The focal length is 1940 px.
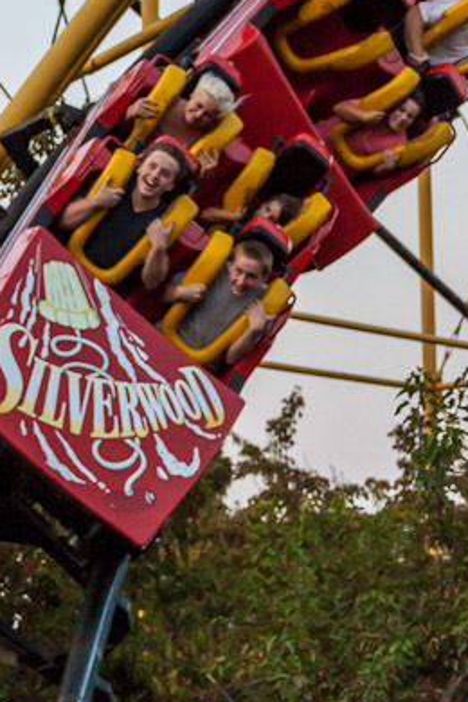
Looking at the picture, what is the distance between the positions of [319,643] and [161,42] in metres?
2.48

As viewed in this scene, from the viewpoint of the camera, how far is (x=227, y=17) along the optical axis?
20.9ft

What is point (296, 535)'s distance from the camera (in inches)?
304

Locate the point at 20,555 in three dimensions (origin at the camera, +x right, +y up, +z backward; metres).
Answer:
(-0.74, -0.71, -6.81)

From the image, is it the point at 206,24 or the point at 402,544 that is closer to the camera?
the point at 206,24

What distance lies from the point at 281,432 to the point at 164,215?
15.2 ft

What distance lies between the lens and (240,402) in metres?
6.03

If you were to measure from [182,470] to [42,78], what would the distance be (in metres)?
1.70

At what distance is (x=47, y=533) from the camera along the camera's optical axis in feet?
18.3

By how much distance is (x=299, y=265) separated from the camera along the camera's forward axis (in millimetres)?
6414

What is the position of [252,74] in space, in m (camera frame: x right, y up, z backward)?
(0.06, 0.90, -6.27)

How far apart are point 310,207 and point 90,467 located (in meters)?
1.37

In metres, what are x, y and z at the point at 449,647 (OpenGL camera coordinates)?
(0.82, -1.12, -7.56)

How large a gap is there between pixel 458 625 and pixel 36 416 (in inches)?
100

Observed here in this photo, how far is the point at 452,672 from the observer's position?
7.67 m

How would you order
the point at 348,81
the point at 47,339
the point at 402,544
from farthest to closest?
the point at 402,544 → the point at 348,81 → the point at 47,339

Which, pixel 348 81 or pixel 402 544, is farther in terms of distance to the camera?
pixel 402 544

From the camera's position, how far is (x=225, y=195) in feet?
20.3

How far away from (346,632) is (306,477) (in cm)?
316

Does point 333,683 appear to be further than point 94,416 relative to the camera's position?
Yes

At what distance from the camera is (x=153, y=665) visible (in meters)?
7.11

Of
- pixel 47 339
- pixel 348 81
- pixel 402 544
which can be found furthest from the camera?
pixel 402 544

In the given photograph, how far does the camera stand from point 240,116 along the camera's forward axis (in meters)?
6.28
